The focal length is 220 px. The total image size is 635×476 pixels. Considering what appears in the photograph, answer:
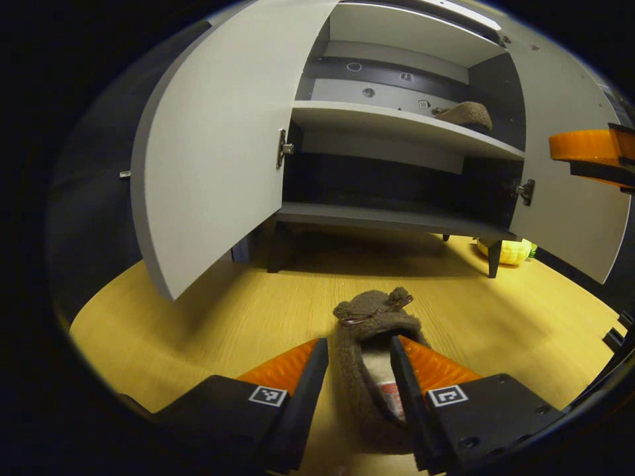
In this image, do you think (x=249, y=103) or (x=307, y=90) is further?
(x=307, y=90)

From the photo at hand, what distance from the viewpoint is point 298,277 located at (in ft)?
1.26

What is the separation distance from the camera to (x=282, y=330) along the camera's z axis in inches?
10.05

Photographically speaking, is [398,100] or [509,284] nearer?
[509,284]

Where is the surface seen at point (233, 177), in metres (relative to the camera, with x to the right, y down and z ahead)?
(-0.078, -0.061, 0.175)

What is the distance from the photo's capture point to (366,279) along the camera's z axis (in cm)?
38.2

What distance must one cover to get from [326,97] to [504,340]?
764 mm

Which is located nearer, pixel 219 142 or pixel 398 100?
pixel 219 142

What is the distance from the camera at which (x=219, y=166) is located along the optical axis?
5.81 inches

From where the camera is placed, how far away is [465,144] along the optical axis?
1.069 feet

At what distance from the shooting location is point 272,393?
65mm

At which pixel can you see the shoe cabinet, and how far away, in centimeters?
[393,218], 34.5 centimeters

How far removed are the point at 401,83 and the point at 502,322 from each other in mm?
745

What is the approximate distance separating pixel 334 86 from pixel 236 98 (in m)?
0.52

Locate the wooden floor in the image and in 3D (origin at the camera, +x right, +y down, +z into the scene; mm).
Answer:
(201,330), at (-170, 140, 238)

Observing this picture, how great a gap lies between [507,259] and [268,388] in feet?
2.06

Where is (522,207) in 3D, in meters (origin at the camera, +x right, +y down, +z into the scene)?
(0.407, -0.075, 0.272)

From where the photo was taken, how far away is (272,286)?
354mm

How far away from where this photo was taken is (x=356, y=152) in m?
0.54
